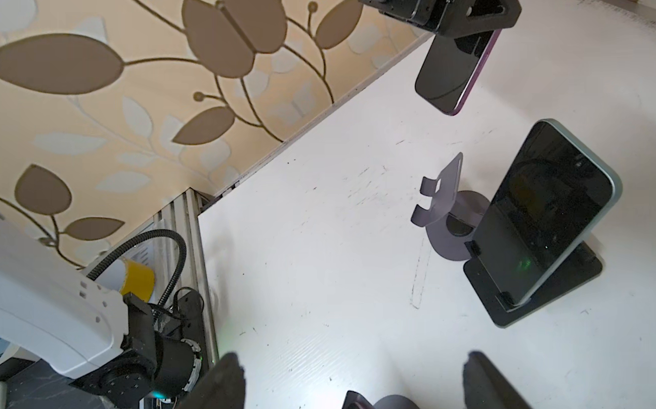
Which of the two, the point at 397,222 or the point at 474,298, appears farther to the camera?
the point at 397,222

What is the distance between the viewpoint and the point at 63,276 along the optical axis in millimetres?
329

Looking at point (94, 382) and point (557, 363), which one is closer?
point (557, 363)

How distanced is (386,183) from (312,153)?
0.150 m

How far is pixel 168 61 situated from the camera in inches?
19.85

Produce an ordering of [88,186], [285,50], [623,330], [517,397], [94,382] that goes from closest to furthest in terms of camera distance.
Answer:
[517,397]
[623,330]
[94,382]
[285,50]
[88,186]

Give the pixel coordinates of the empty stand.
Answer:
(449,207)

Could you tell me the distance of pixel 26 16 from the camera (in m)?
0.419

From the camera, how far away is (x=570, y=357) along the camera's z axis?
29.9 centimetres

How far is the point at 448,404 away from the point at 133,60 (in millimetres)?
559

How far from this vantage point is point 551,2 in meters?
0.467

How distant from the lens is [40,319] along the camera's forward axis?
0.316 metres

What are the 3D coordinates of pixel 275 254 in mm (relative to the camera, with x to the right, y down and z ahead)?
(-73, 65, 509)

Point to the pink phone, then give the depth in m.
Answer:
[455,76], 0.280 m

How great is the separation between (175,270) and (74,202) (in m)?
0.238

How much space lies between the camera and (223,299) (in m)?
0.519

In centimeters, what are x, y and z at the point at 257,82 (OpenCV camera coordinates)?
(-11.7, -19.5, 57.3)

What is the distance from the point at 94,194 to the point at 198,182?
167 mm

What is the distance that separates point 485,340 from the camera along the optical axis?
1.102 ft
